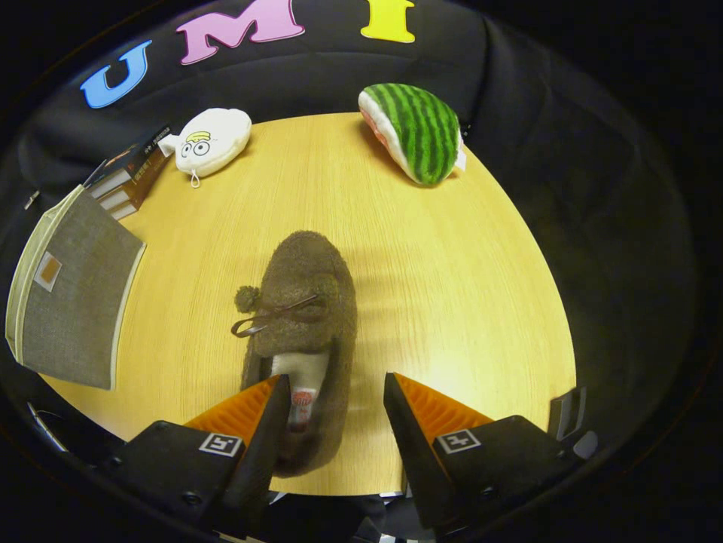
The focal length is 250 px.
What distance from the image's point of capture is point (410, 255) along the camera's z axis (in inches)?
11.19

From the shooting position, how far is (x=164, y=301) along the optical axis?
24.7cm

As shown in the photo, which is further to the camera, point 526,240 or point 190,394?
point 526,240

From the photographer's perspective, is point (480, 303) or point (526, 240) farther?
point (526, 240)

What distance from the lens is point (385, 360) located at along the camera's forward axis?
0.220 metres

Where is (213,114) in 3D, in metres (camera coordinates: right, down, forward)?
(-0.290, -0.379, 0.335)

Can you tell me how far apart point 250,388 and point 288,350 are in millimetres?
46

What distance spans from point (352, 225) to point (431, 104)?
0.251 m

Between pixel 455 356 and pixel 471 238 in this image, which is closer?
pixel 455 356

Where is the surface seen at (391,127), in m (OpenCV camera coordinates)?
(0.046, -0.230, 0.290)

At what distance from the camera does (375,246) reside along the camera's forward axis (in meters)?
0.290

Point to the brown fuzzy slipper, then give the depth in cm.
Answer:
(301, 332), 16.1 cm

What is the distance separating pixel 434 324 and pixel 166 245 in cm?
39.6

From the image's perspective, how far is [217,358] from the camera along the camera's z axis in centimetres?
21.3

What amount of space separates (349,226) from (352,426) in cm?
25.7

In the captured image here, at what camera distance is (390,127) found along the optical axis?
0.954ft

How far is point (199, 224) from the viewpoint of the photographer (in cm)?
31.5

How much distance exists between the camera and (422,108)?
0.274 meters
